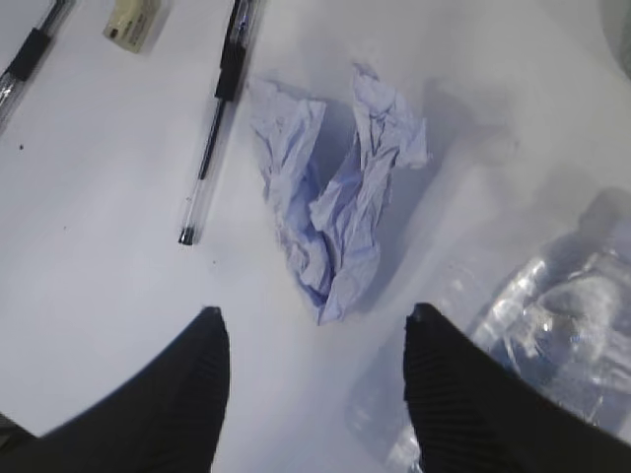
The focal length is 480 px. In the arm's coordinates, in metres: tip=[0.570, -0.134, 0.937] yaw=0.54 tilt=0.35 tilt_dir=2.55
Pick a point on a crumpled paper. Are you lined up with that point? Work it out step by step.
Crumpled paper: at (335, 212)
Where the gripper would land: (342, 247)
Gap right in the image ≈ -0.003 m
Gap up in the image ≈ 0.016 m
Image right, in the arm's axes = (cos(yaw), sin(yaw)) = (cos(0.54), sin(0.54)) = (0.858, 0.514)
Image up, in the arm's axes = (-sin(yaw), cos(yaw)) = (-0.514, 0.858)
Move = gap right × image right + gap up × image up = -0.003 × (0.858, 0.514) + 0.016 × (-0.514, 0.858) = (-0.011, 0.012) m
New position = tip + move = (0.570, -0.134) + (-0.011, 0.012) = (0.559, -0.122) m
Distance to move = √((-0.011)² + 0.012²) = 0.016 m
Lined up (within 0.02 m)? 0.016 < 0.02, so yes
